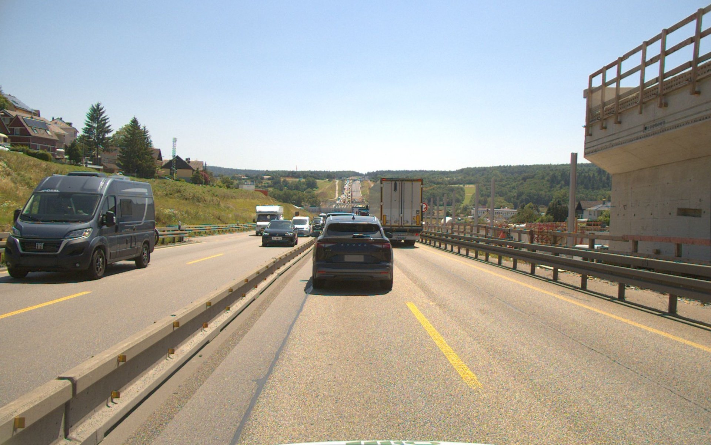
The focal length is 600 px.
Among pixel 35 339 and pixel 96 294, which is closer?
pixel 35 339

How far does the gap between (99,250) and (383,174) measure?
23002 millimetres

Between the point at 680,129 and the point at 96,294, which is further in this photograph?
the point at 680,129

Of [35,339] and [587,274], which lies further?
[587,274]

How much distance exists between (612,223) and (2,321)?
778 inches

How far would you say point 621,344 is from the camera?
7701 mm

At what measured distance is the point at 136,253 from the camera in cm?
1720

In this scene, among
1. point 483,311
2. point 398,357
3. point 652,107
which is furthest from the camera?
point 652,107

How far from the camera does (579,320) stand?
31.3 ft

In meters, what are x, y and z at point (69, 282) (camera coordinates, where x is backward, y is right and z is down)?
(-13.86, -6.76, 1.41)

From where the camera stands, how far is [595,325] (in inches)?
359

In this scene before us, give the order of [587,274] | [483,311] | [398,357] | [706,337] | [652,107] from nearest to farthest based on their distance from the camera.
1. [398,357]
2. [706,337]
3. [483,311]
4. [587,274]
5. [652,107]

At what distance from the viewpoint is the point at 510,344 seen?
758 centimetres

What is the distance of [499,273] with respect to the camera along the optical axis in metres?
18.2

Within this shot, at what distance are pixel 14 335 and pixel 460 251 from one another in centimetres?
2483

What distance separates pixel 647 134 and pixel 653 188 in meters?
2.51

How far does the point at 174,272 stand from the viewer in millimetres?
16660

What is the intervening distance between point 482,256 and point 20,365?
904 inches

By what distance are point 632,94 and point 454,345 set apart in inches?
546

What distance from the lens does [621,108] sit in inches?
755

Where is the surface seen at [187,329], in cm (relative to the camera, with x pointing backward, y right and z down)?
(-660, -192, 116)

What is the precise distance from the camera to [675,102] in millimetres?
16006

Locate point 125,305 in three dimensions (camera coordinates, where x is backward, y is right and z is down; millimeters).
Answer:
(-10532, -4152, 1452)
